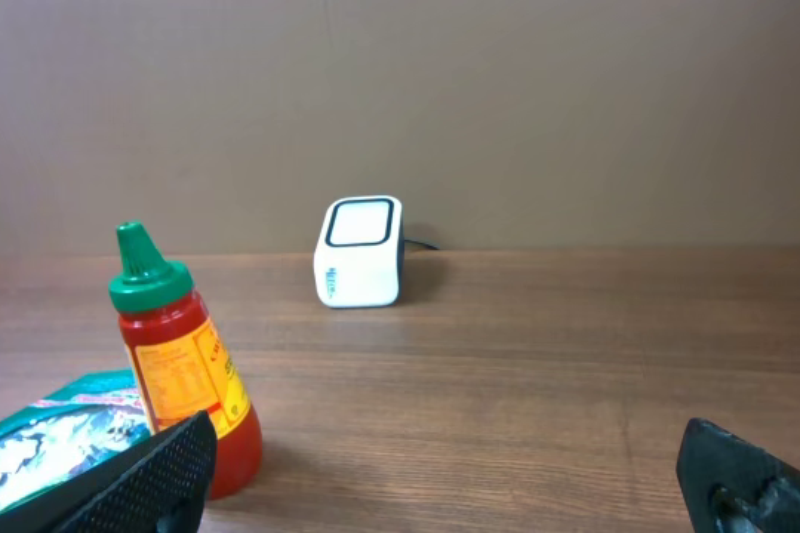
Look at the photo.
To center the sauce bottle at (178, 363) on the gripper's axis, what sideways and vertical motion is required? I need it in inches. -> Shift 5.9 in to the left and 3.5 in down.
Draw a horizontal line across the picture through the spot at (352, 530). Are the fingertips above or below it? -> The fingertips appear above the spot at (352, 530) in the picture.
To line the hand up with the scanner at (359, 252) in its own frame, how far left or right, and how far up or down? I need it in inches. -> The in-plane displacement from the gripper axis to the scanner at (359, 252) amounts to 3.7 in to the left and 4.9 in down.
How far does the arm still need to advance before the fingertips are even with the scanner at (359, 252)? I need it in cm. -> About 38.8 cm along the axis.
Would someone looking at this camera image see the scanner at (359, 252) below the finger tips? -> No.
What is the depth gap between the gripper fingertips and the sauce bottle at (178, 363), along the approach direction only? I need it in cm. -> About 14.4 cm, forward only.
